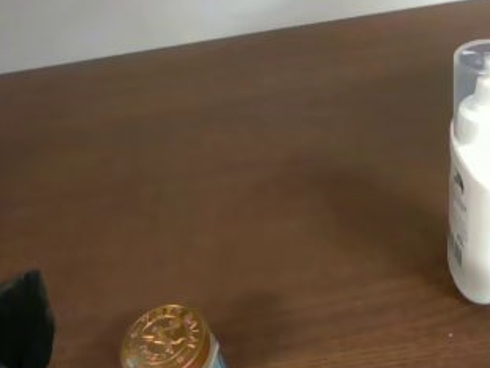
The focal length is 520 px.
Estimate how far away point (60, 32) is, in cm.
61.2
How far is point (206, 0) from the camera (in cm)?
60.5
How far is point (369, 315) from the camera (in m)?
0.28
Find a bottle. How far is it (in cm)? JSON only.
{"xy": [486, 149], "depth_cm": 22.5}
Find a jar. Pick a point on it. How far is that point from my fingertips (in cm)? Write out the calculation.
Where the fingertips would meet: pixel (298, 295), depth: about 9.5 cm
Jar: pixel (173, 364), depth: about 21.6 cm
Forward = object depth - fingertip depth = 21.6 - 9.5 = 12.1 cm
Right of the fingertips: about -5.4 cm
Down from the fingertips: about 7.2 cm
Straight-line distance = sqrt(forward^2 + right^2 + down^2) = sqrt(12.1^2 + (-5.4)^2 + 7.2^2) = 15.1 cm
